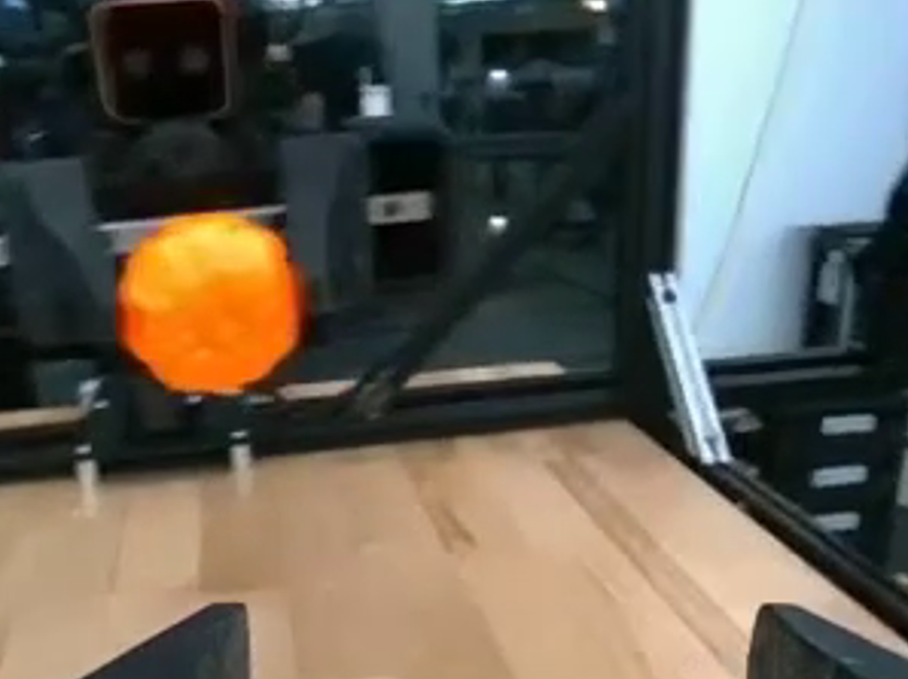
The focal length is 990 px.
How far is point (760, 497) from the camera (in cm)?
62.5
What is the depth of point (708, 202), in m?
3.645
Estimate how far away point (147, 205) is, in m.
0.336
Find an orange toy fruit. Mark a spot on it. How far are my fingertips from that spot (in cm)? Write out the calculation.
Where the fingertips would meet: pixel (508, 651), depth ≈ 11.0 cm
Orange toy fruit: pixel (208, 287), depth ≈ 27.4 cm
Forward = object depth − fingertip depth = 27.4 − 11.0 = 16.4 cm
Right of the fingertips ≈ -6.8 cm
Down from the fingertips ≈ -7.2 cm
Distance = √(forward² + right² + down²) = √(16.4² + (-6.8)² + (-7.2)²) = 19.2 cm
